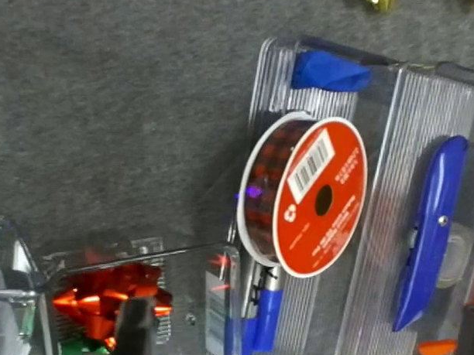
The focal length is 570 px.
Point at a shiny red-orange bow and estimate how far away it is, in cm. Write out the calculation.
Location: (101, 288)
Edge pixels: (76, 322), (160, 269)
Apparent size = sqrt((160 - 76)^2 + (322 - 269)^2) = 99 px
Physical size ≈ 5.9 cm
Depth = focal length * physical size / apparent size = 570 * 5.9 / 99 = 34.0 cm
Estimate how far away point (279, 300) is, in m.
0.40
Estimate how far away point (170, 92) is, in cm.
34.0
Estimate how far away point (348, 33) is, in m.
0.39
